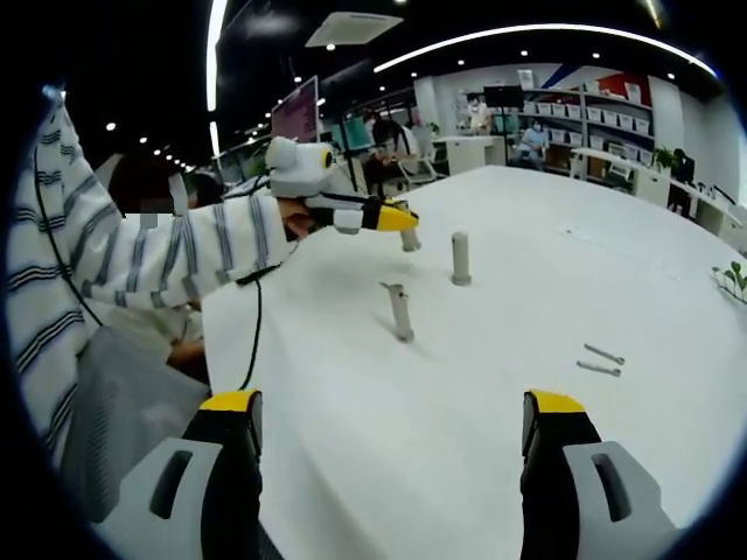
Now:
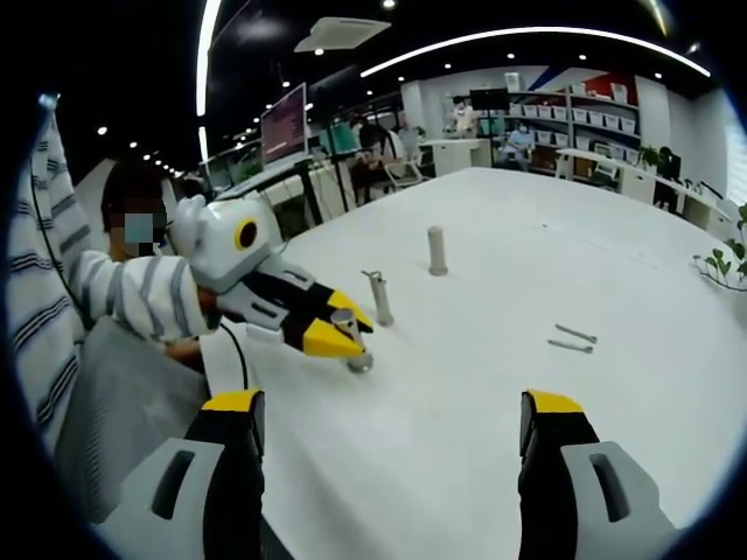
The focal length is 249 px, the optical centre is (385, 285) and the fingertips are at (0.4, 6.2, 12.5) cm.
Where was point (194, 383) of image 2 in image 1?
[197, 392]
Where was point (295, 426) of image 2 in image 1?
[301, 431]
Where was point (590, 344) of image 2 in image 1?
[617, 366]
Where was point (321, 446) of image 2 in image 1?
[327, 449]
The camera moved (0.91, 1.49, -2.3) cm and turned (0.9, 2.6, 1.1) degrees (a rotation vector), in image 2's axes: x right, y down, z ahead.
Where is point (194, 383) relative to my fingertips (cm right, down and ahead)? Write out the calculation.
Match in image 1: (197, 392)
Lens distortion: too large to triangulate
Estimated depth ≈ 22.0 cm
Right of the camera ≈ -23.4 cm
Down from the camera ≈ 12.0 cm
From the fingertips = (right, down, depth) − fingertips = (-23.4, 12.0, 22.0) − (0.4, 6.2, 12.5) = (-23.8, 5.8, 9.5) cm
Between the fingers? no
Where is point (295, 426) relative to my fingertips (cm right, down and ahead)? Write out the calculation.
Match in image 1: (301, 431)
Lens distortion: too large to triangulate
Estimated depth ≈ 18.2 cm
Right of the camera ≈ -7.8 cm
Down from the camera ≈ 12.3 cm
From the fingertips = (right, down, depth) − fingertips = (-7.8, 12.3, 18.2) − (0.4, 6.2, 12.5) = (-8.2, 6.1, 5.7) cm
Between the fingers? no
